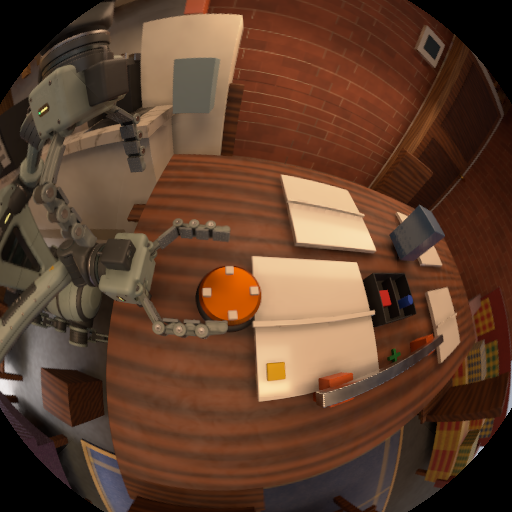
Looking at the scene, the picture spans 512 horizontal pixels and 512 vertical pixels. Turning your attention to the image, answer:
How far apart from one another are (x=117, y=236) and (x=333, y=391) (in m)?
0.364

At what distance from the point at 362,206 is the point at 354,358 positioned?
0.534 meters

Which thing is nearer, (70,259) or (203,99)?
(70,259)

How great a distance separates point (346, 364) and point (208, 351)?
0.822 ft

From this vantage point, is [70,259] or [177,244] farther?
[177,244]

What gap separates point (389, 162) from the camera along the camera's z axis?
1275mm

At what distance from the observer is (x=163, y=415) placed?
0.182 m

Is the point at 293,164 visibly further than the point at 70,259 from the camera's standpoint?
Yes

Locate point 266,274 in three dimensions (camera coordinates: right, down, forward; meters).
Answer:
(0.019, 0.034, 0.328)

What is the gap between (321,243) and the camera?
15.56 inches

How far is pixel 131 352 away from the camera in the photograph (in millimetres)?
225

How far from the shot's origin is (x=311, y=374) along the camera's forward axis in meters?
0.246

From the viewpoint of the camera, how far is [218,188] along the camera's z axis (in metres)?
0.460

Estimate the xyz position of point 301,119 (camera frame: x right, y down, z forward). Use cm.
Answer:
(37.8, -113.3, 115.6)

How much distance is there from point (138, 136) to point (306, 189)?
45.6cm

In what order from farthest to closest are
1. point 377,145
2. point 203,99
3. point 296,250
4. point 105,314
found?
1. point 377,145
2. point 105,314
3. point 203,99
4. point 296,250

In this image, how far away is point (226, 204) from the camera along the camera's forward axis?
1.423 feet

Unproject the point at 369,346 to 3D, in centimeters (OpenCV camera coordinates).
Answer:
(23.4, 18.6, 28.5)

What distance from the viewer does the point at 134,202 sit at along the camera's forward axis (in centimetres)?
71.4

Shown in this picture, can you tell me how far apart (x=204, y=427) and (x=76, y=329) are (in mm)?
660

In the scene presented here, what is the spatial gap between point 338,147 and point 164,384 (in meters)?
1.934

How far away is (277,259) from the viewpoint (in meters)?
0.349

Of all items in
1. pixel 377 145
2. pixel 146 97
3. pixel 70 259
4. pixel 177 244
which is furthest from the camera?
pixel 377 145
